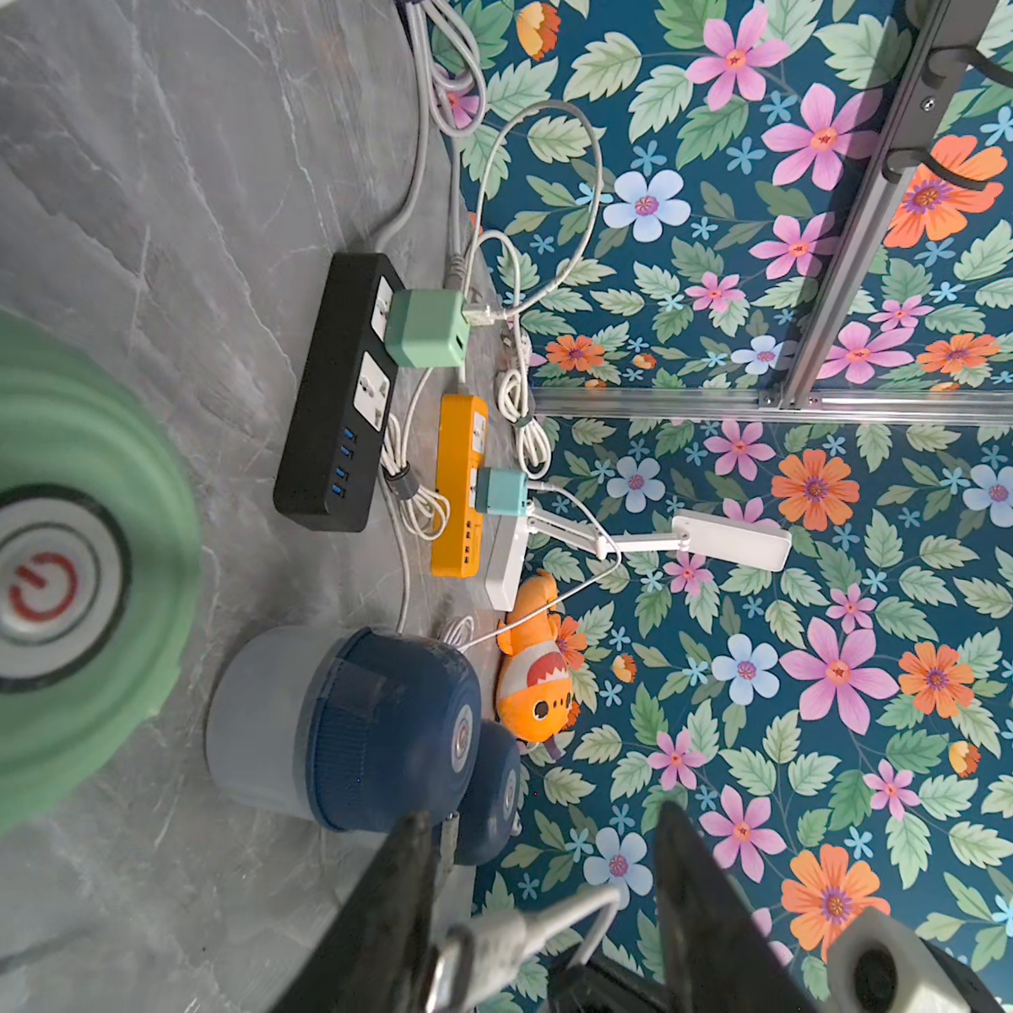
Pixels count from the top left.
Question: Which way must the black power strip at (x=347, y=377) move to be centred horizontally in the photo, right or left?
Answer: right

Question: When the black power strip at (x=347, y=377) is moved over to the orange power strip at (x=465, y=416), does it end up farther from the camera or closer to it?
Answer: farther

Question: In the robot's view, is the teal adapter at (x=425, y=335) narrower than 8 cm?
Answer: Yes.

